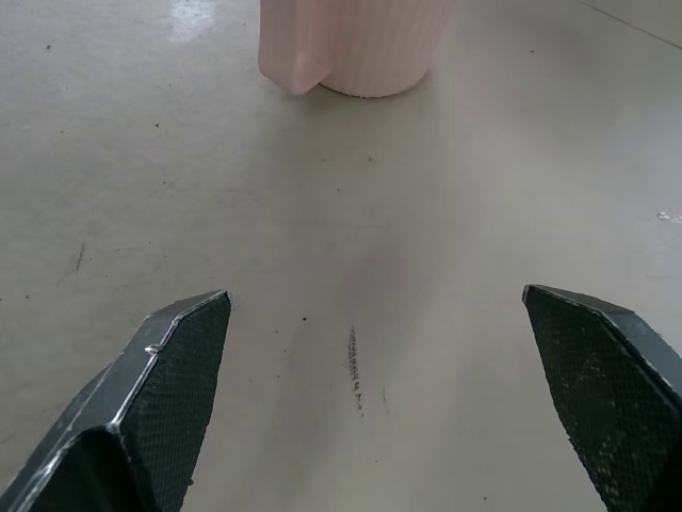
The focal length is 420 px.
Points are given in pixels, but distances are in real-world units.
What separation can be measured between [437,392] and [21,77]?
201mm

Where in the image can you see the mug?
(357, 44)

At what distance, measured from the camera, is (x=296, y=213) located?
15.4 cm

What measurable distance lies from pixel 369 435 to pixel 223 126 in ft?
0.418

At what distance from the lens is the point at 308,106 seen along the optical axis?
179 millimetres

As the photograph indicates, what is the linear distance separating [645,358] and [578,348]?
16mm

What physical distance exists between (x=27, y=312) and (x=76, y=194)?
44 millimetres

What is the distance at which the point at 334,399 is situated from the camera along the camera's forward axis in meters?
0.124

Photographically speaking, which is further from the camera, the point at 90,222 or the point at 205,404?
the point at 90,222

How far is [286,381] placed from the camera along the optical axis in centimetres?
12.5

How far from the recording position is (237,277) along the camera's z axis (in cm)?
13.9

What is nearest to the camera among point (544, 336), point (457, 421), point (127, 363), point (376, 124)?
point (127, 363)

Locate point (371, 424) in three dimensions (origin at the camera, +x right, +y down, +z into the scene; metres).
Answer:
(0.010, 0.049, 0.122)

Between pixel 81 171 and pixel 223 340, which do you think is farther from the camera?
pixel 81 171

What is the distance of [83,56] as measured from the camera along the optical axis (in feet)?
0.590

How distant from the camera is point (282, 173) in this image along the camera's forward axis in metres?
0.162

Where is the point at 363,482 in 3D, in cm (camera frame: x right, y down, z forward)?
(0.8, 6.2, 11.4)

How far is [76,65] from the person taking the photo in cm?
17.7
